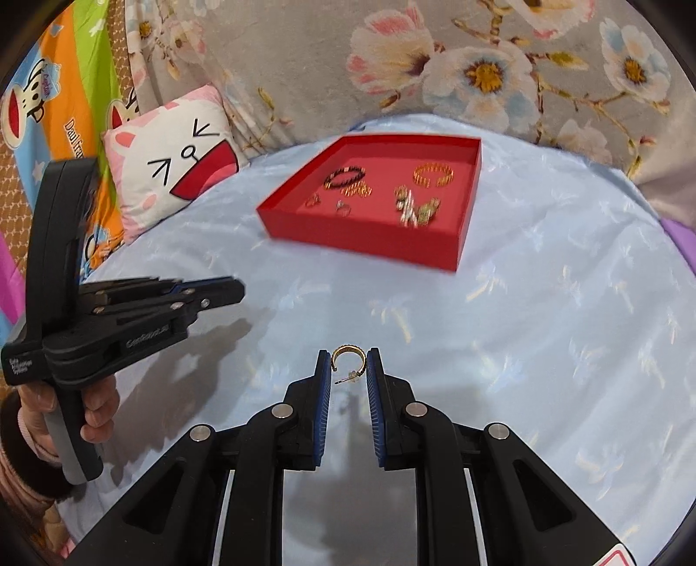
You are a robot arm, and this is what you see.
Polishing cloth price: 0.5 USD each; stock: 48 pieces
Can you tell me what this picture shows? A black gripper holds a small gold-colored ring-like piece of jewelry above a light blue cloth, with a red box of jewelry, a cartoon-face pillow and a second hand-held gripper nearby.
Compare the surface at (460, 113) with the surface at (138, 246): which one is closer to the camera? surface at (460, 113)
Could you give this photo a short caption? Gripper holding jewelry near a red box
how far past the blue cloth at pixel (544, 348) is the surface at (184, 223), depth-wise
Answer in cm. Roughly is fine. 30
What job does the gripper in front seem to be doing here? Picking up or sorting jewelry
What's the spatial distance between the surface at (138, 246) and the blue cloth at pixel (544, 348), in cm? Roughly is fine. 70
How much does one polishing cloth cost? 0.5 USD
